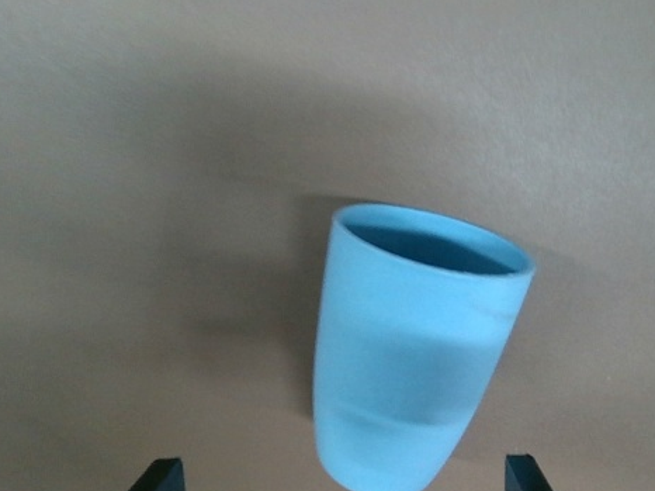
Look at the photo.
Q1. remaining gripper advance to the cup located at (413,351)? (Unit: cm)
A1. 2.1 cm

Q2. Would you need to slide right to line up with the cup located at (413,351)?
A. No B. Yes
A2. B

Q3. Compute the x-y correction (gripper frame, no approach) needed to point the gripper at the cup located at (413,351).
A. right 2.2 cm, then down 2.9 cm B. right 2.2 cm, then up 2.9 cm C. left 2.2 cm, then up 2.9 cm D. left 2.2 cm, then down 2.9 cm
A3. B

